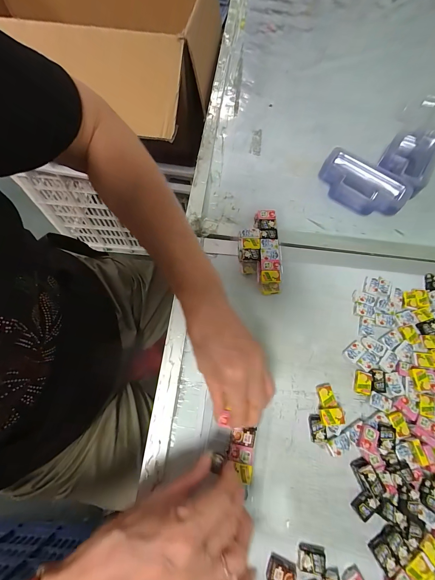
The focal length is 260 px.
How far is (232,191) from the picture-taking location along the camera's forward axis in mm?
430

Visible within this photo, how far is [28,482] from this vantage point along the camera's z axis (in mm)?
331

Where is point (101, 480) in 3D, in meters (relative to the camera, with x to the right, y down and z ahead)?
(-0.167, 0.274, 0.366)

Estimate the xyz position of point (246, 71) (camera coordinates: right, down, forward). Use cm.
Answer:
(6.5, -48.7, 56.9)

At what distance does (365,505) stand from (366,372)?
0.445ft

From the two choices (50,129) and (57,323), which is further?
(57,323)

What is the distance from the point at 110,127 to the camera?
237 millimetres

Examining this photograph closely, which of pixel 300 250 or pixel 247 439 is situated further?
pixel 300 250

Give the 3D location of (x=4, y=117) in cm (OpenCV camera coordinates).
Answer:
(-17.2, -13.9, 20.6)

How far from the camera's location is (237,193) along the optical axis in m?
0.428

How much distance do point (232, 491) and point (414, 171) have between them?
528 mm

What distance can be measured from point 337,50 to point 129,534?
3.035 ft

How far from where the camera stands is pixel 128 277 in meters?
0.465

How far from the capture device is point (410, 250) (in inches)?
15.69

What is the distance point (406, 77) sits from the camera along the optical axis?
62.9cm

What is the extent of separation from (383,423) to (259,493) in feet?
0.528

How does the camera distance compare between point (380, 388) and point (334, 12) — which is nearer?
point (380, 388)

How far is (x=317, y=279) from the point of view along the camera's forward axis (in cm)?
37.3

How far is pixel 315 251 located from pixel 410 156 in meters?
0.254

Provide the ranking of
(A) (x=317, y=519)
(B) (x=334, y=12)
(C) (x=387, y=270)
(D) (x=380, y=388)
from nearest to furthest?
1. (A) (x=317, y=519)
2. (D) (x=380, y=388)
3. (C) (x=387, y=270)
4. (B) (x=334, y=12)

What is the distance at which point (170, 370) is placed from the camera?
314 millimetres

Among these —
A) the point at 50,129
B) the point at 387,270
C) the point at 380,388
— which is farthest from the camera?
the point at 387,270

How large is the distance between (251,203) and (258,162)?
0.316 feet
